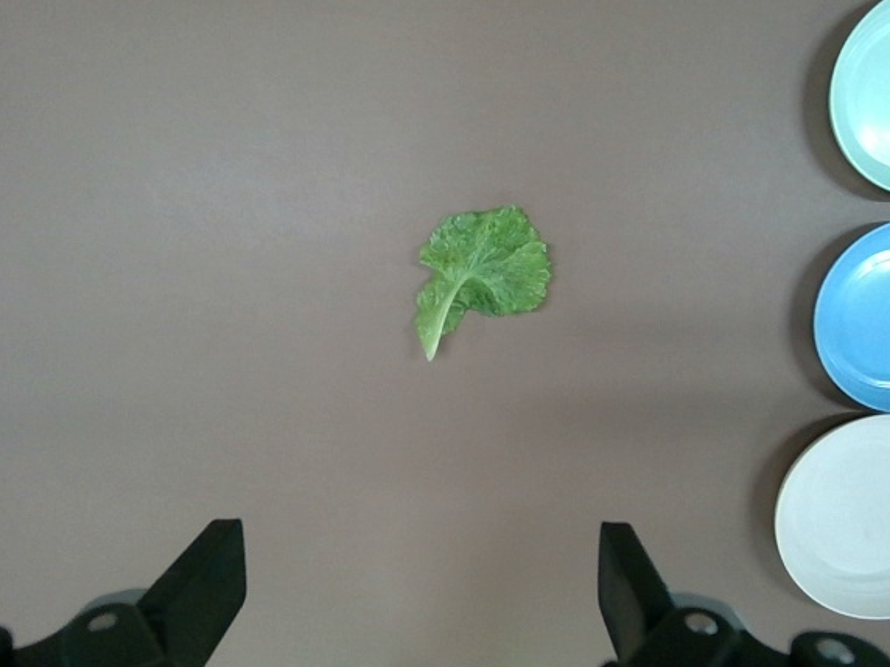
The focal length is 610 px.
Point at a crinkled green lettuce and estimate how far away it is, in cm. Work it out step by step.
Pixel: (487, 255)
Edges: (417, 299), (540, 238)
Apparent size = sqrt((540 - 417)^2 + (299 - 238)^2) = 137 px
Actual size: about 13.9 cm
Distance = focal length * actual size / apparent size = 610 * 13.9 / 137 = 61.9 cm
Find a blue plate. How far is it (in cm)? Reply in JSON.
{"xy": [884, 299], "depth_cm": 60.8}
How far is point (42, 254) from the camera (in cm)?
63.0
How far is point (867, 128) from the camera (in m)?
0.58
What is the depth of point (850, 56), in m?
0.57
